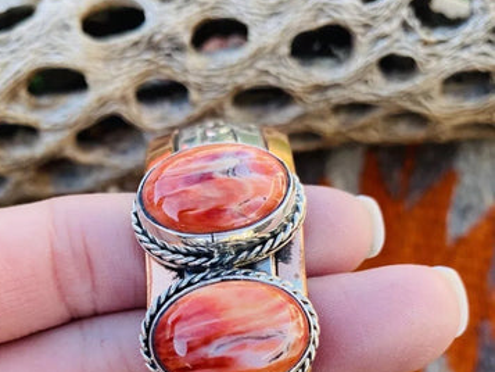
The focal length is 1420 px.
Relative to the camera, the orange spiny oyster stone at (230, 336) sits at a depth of 0.186 m.
